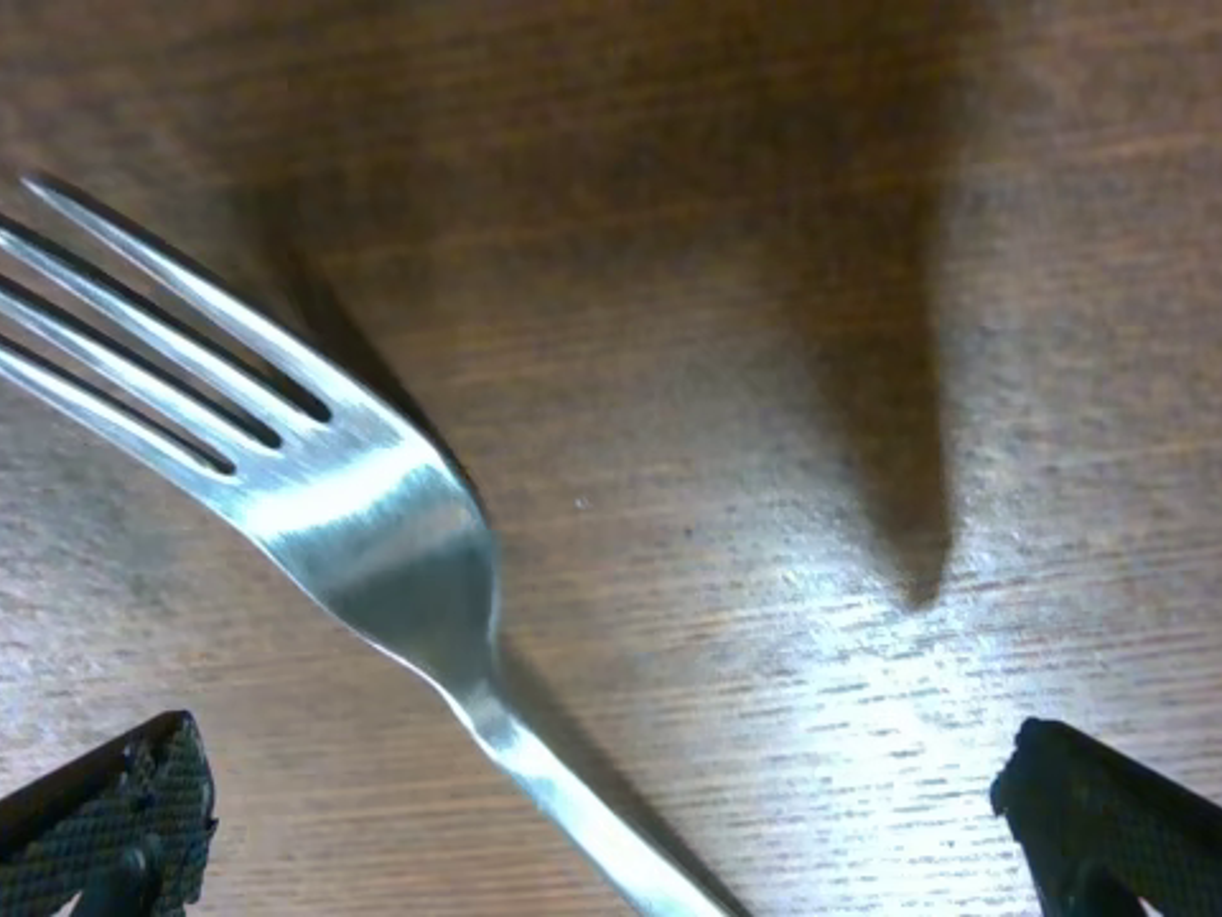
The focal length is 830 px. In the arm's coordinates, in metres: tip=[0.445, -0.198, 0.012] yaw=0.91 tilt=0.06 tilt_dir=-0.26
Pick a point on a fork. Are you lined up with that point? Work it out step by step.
Fork: at (322, 472)
Spot straight below the gripper: (602, 656)
Error right in the image ≈ -0.032 m
Error up in the image ≈ 0.028 m
Image right, in the arm's axes = (cos(yaw), sin(yaw)) = (cos(0.91), sin(0.91)) = (0.614, 0.790)
Image up, in the arm's axes = (-sin(yaw), cos(yaw)) = (-0.790, 0.614)
Move = error right × image right + error up × image up = -0.032 × (0.614, 0.790) + 0.028 × (-0.790, 0.614) = (-0.042, -0.008) m
New position = tip + move = (0.445, -0.198) + (-0.042, -0.008) = (0.403, -0.206) m
Distance to move = √((-0.042)² + (-0.008)²) = 0.043 m
Lined up (within 0.02 m)? 0.043 ≥ 0.02, so no
